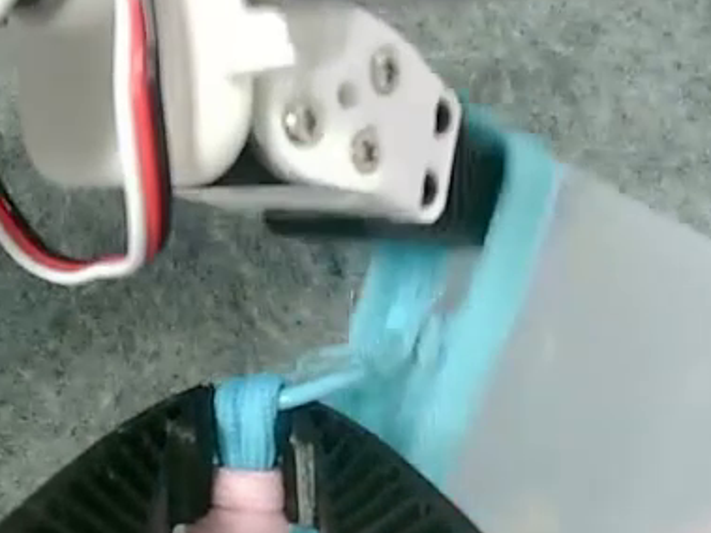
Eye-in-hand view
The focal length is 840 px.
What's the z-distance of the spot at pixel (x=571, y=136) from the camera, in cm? Around 26.9 cm
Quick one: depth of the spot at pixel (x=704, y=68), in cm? Around 28.1 cm
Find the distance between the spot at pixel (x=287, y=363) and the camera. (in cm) Around 24.4 cm
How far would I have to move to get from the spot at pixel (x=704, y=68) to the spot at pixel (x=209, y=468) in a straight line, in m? Around 0.226 m
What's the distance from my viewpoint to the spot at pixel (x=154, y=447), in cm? Around 11.7 cm
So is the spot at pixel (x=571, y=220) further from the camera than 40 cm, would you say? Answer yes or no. No
